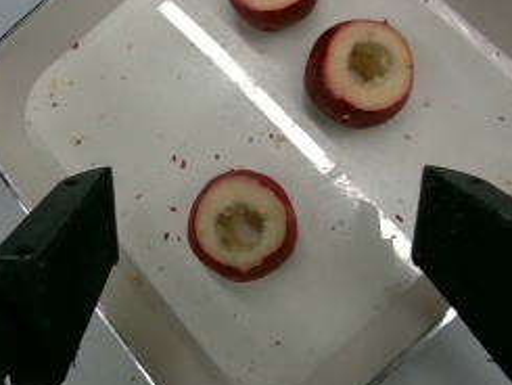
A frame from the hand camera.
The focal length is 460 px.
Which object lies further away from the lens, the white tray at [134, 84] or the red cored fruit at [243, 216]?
It's the white tray.
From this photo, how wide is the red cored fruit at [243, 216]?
My estimate is 2.9 cm.
